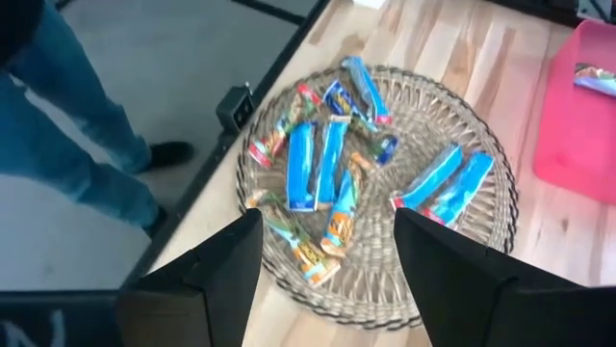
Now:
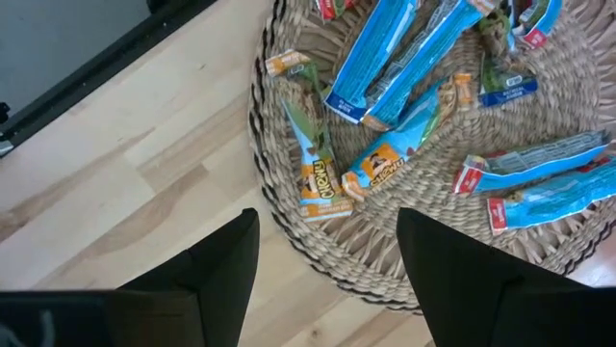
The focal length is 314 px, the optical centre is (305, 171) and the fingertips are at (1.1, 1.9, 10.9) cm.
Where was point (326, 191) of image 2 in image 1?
[315, 259]
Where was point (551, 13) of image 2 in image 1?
[380, 106]
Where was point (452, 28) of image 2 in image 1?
[334, 137]
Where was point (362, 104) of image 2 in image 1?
[310, 198]
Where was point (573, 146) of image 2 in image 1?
[443, 157]
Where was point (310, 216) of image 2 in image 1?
[315, 283]
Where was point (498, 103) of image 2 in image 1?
[388, 159]
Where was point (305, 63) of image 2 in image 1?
[266, 193]
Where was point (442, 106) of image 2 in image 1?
[354, 176]
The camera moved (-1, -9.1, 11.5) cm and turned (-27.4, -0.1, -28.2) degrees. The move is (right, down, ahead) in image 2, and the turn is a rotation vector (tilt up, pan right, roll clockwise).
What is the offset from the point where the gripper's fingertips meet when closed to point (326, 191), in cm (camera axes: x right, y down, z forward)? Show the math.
Match in image 1: (315, 259)
Lens distortion: small
Corrected for the turn = (315, 259) rotated by (27.4, 0.1, 28.2) degrees = (310, 106)
Disparity in y = 106 − 191 = -85 px
Pixels from centre = 106 − 171 = -65 px
Depth = (focal length × move down − pixels from centre × move ahead) / disparity = (314 × (-9.1) − (-65) × 11.5) / (-85) = (-2857.4 − (-747.5)) / (-85) = -2109.9 / (-85) = 24.8 cm
Right of the camera = (x − centre x) × depth / focal length = (326 − 305) × 24.8 / 314 = 1.7 cm
Down from the camera = (y − centre y) × depth / focal length = (191 − 171) × 24.8 / 314 = 1.6 cm
From the fingertips = (right, down, depth) − fingertips = (1.7, 1.6, 24.8) − (1.1, 1.9, 10.9) = (0.6, -0.3, 13.9) cm
Between the fingers? no
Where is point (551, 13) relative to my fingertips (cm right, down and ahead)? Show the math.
Match in image 1: (380, 106)
Lens distortion: small
Corrected for the turn = (380, 106) rotated by (27.4, 0.1, 28.2) degrees = (465, -16)
Disparity in x = 465 − 551 = -86 px
Pixels from centre = 465 − 305 = 160 px
Depth = (focal length × move right − pixels from centre × move ahead) / disparity = (314 × (-1) − 160 × 11.5) / (-86) = (-314 − 1840) / (-86) = -2154 / (-86) = 25.0 cm
Right of the camera ≈ 19.9 cm
Down from the camera ≈ -12.7 cm
From the fingertips = (right, down, depth) − fingertips = (19.9, -12.7, 25.0) − (1.1, 1.9, 10.9) = (18.8, -14.6, 14.1) cm
Between the fingers? no
